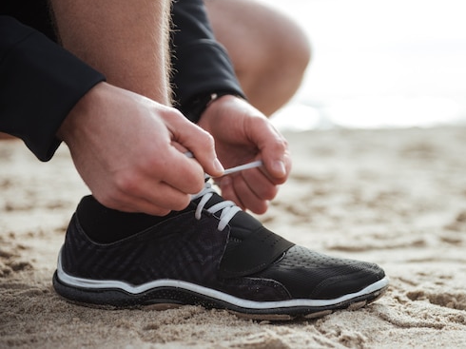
Q: How long is the textured shoe panel at (149, 253), measured along its longest visible side? Don't use digits.
A: fourteen centimetres
Q: How wide must the gripper open to fit around the black sneaker at (210, 266)? Don't use digits.
A: ten centimetres
Q: Need to know how long the black sneaker at (210, 266) is before moving on. Don't use digits.
A: twenty-nine centimetres
Q: depth of the black sneaker at (210, 266)
Don't use digits.
A: seventy-two centimetres
Q: Work out how far the shoe outsole at (202, 300) is from the camera's viewpoint. Don't use digits.
A: seventy-two centimetres
Q: How long is the shoe outsole at (202, 300) at its longest point? Don't use digits.
A: twenty-eight centimetres
